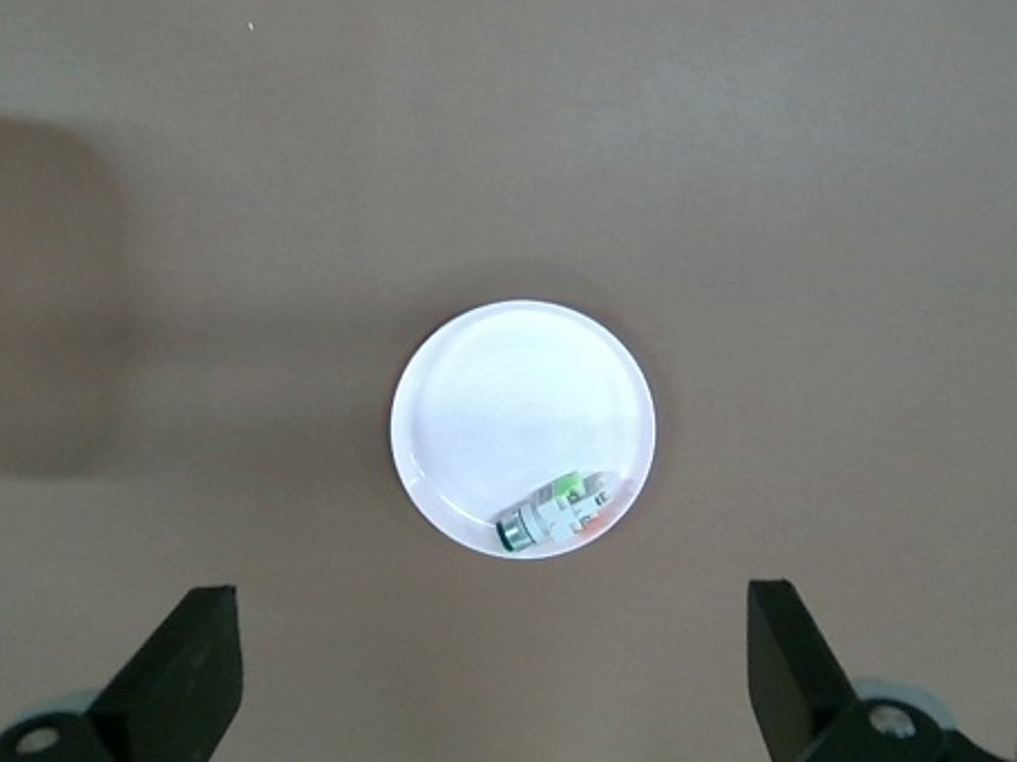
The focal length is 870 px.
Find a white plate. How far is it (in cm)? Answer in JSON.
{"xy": [524, 394], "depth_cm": 61.4}
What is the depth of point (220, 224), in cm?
60.4
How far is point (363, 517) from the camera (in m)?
0.626
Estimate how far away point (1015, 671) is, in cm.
63.7
